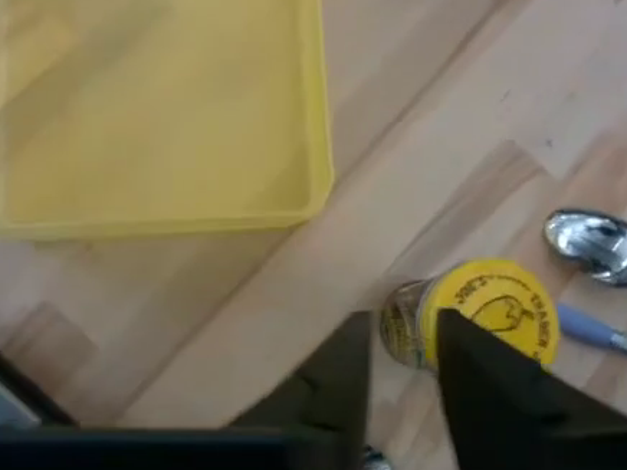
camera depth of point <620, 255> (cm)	25.0
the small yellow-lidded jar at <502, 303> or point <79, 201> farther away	point <79, 201>
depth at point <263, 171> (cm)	27.4
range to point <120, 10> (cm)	28.9
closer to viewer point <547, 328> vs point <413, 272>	point <547, 328>
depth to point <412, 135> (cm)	27.7
